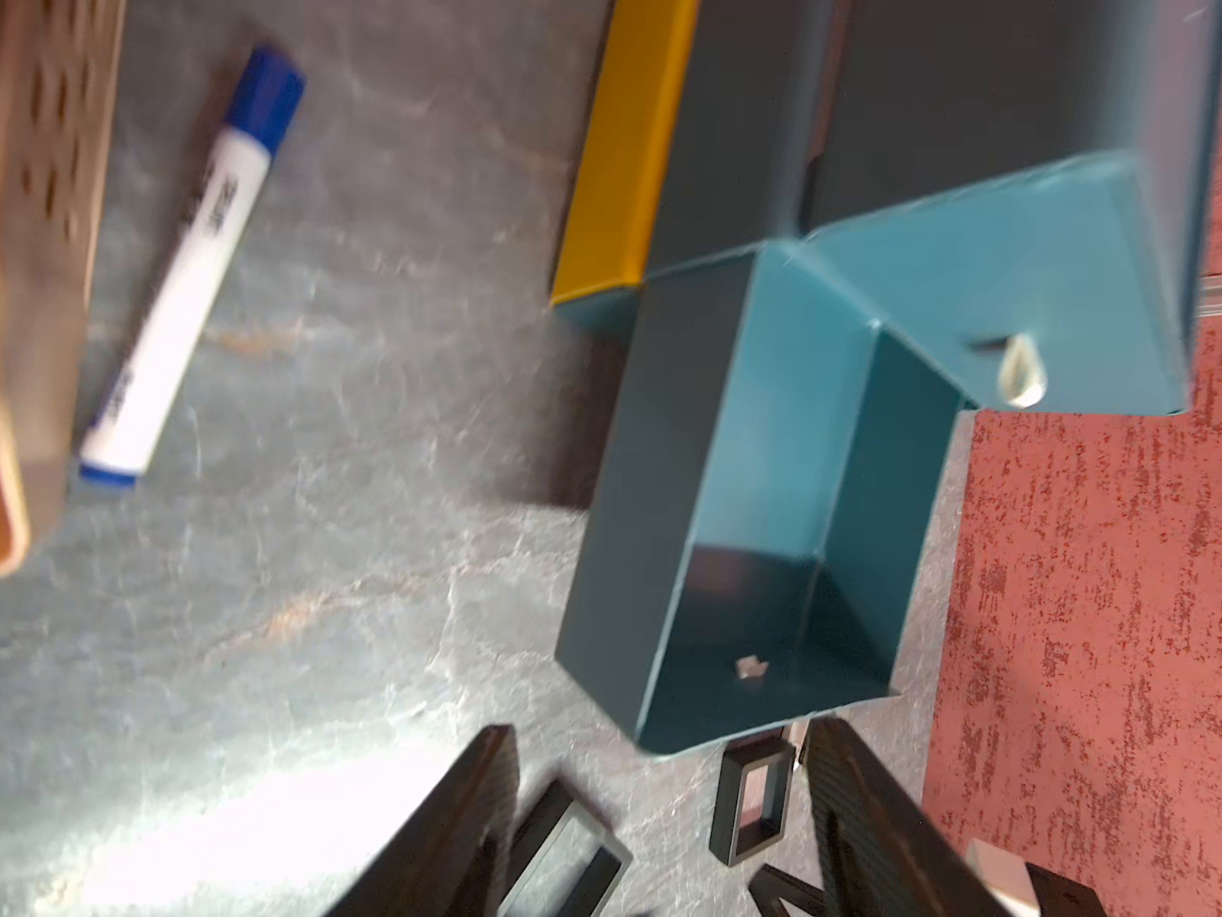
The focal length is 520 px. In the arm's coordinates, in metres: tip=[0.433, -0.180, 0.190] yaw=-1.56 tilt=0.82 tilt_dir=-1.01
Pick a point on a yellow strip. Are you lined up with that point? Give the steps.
Yellow strip: pixel (626, 173)
Where the gripper would land, going straight down: (391, 554)
Error right in the image: about 0.083 m
Error up in the image: about 0.155 m
Image right, in the arm's axes = (cos(yaw), sin(yaw)) = (cos(-1.56), sin(-1.56)) = (0.011, -1.000)
Image up, in the arm's axes = (-sin(yaw), cos(yaw)) = (1.000, 0.011)
Move = error right * image right + error up * image up = 0.083 * (0.011, -1.000) + 0.155 * (1.000, 0.011) = (0.156, -0.081) m
New position = tip + move = (0.433, -0.180) + (0.156, -0.081) = (0.589, -0.261) m
Distance to move = sqrt(0.156^2 + (-0.081)^2) = 0.176 m
Lined up (within 0.02 m)? 0.176 >= 0.02, so no
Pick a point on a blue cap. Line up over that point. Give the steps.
Blue cap: pixel (269, 90)
Where the gripper would land, going straight down: (391, 554)
Error right in the image: about -0.036 m
Error up in the image: about 0.161 m
Image right, in the arm's axes = (cos(yaw), sin(yaw)) = (cos(-1.56), sin(-1.56)) = (0.011, -1.000)
Image up, in the arm's axes = (-sin(yaw), cos(yaw)) = (1.000, 0.011)
Move = error right * image right + error up * image up = -0.036 * (0.011, -1.000) + 0.161 * (1.000, 0.011) = (0.161, 0.038) m
New position = tip + move = (0.433, -0.180) + (0.161, 0.038) = (0.594, -0.142) m
Distance to move = sqrt(0.161^2 + 0.038^2) = 0.165 m
Lined up already (within 0.02 m)? 0.165 >= 0.02, so no
